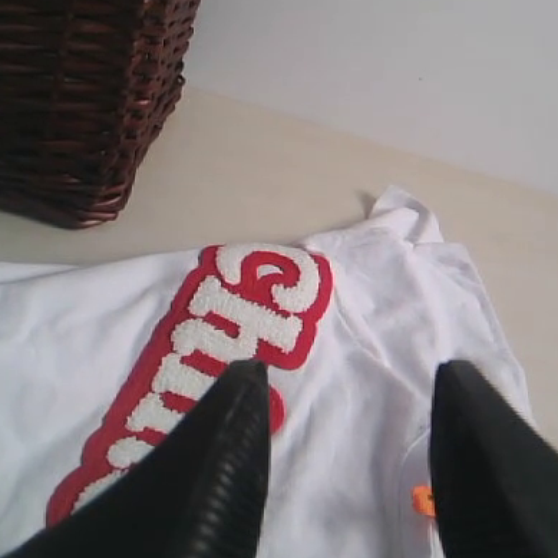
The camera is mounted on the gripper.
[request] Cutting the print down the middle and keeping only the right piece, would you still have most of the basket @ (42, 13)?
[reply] no
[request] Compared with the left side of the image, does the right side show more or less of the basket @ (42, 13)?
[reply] less
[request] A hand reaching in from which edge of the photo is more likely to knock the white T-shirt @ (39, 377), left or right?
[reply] left
